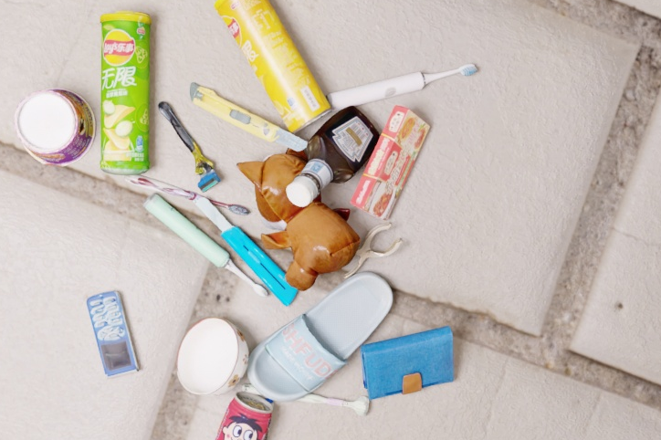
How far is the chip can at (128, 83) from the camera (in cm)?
116.6
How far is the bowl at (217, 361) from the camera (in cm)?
119.4
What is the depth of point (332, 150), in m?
1.120
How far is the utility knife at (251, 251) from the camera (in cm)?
121.1
